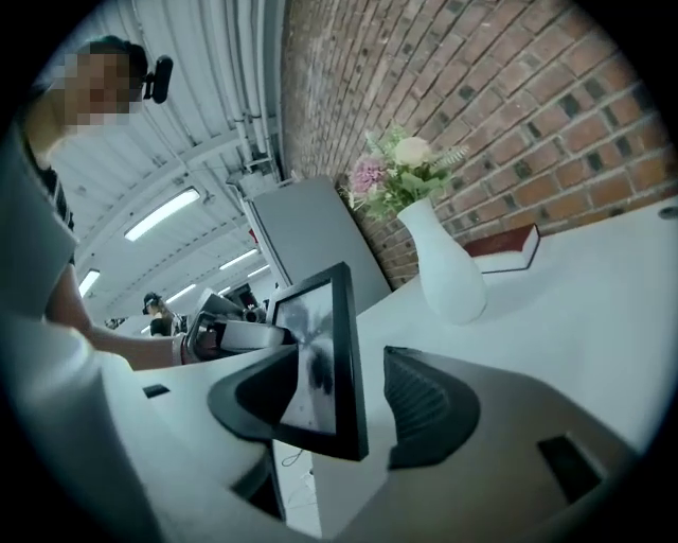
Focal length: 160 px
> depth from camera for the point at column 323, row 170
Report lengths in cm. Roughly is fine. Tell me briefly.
About 109 cm from the camera.
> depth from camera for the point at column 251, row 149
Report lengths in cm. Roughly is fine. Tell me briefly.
About 149 cm from the camera.
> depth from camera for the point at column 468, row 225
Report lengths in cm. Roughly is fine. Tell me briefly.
About 42 cm from the camera.
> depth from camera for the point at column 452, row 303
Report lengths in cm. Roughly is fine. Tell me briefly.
About 21 cm from the camera.
